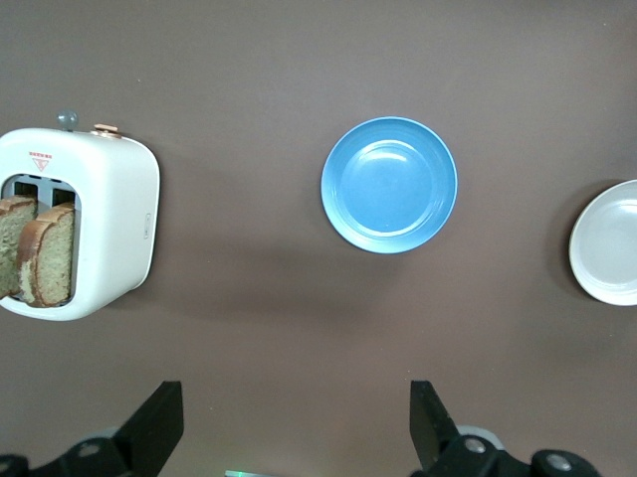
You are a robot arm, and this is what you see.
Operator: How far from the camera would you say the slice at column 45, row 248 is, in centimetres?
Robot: 39.6cm
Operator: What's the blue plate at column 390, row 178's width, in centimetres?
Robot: 19.8cm
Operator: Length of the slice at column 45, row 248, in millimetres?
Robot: 102mm
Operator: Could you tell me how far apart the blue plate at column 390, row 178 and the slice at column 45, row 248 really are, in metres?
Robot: 0.444m
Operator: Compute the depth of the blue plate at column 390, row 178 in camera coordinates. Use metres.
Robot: 0.581m
